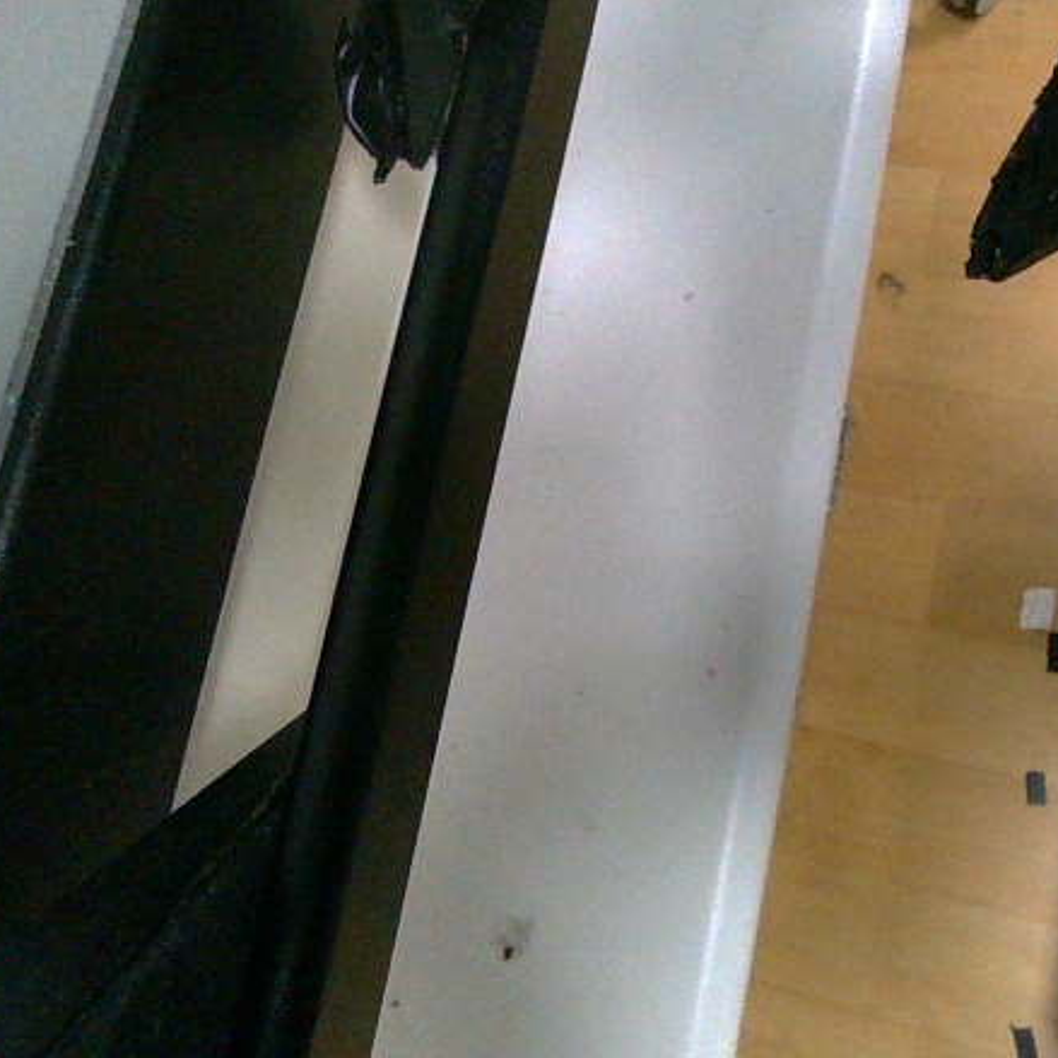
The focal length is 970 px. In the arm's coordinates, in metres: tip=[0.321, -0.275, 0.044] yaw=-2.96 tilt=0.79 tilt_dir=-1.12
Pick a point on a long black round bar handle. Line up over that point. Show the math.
Long black round bar handle: pixel (372, 625)
Spot straight below the gripper: (885, 719)
Offset right in the image: about -0.025 m
Offset up in the image: about 0.005 m
Image right, in the arm's axes = (cos(yaw), sin(yaw)) = (cos(-2.96), sin(-2.96)) = (-0.984, -0.181)
Image up, in the arm's axes = (-sin(yaw), cos(yaw)) = (0.181, -0.984)
Move = offset right * image right + offset up * image up = -0.025 * (-0.984, -0.181) + 0.005 * (0.181, -0.984) = (0.026, 0.000) m
New position = tip + move = (0.321, -0.275) + (0.026, 0.000) = (0.347, -0.275) m
Distance to move = sqrt(0.026^2 + 0.000^2) = 0.026 m
Already lined up (within 0.02 m)? 0.026 >= 0.02, so no
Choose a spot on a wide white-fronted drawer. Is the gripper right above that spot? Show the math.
Wide white-fronted drawer: pixel (637, 529)
Spot straight below the gripper: (885, 719)
Offset right in the image: about -0.048 m
Offset up in the image: about 0.044 m
Image right, in the arm's axes = (cos(yaw), sin(yaw)) = (cos(-2.96), sin(-2.96)) = (-0.984, -0.181)
Image up, in the arm's axes = (-sin(yaw), cos(yaw)) = (0.181, -0.984)
Move = offset right * image right + offset up * image up = -0.048 * (-0.984, -0.181) + 0.044 * (0.181, -0.984) = (0.055, -0.035) m
New position = tip + move = (0.321, -0.275) + (0.055, -0.035) = (0.376, -0.310) m
Distance to move = sqrt(0.055^2 + (-0.035)^2) = 0.065 m
Lined up (within 0.02 m)? 0.065 >= 0.02, so no
